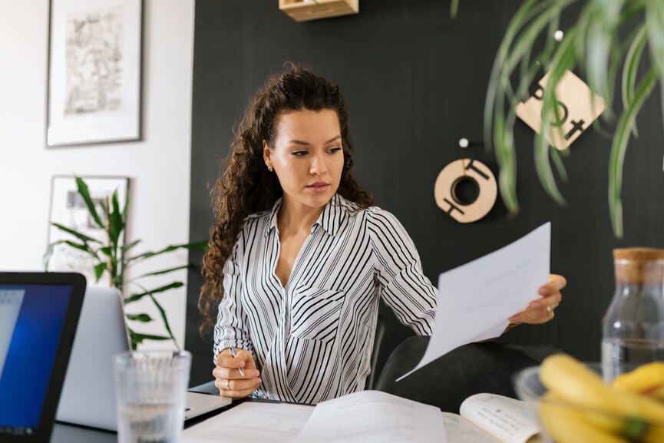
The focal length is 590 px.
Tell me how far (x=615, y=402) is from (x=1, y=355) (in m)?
0.72

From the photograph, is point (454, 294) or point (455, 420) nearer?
point (454, 294)

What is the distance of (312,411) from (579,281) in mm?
1559

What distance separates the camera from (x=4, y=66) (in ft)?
12.3

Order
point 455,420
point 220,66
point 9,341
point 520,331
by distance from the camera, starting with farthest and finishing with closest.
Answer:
1. point 220,66
2. point 520,331
3. point 455,420
4. point 9,341

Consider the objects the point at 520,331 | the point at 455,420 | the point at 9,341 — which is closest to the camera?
the point at 9,341

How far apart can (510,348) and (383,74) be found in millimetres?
1649

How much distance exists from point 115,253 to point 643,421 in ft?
9.38

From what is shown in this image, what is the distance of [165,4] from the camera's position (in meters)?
3.24

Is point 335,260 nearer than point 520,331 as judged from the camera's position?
Yes

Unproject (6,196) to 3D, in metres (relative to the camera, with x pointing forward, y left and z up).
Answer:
(3.71, 2.05, 0.16)

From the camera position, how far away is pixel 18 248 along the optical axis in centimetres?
365

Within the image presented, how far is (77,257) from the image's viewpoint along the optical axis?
340 centimetres

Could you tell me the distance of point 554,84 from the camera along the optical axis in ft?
1.47

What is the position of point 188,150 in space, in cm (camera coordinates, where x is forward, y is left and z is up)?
(317, 77, 38)

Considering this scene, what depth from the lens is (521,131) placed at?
236 centimetres

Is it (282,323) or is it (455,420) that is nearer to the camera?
(455,420)

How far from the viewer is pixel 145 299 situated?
3.29 metres

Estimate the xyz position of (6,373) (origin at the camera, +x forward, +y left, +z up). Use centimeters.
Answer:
(75, 42, -19)

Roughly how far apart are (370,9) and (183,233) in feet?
4.98

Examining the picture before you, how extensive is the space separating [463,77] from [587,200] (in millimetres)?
699

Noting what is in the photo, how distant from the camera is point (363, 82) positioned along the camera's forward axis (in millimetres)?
2625

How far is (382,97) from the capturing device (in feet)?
8.48
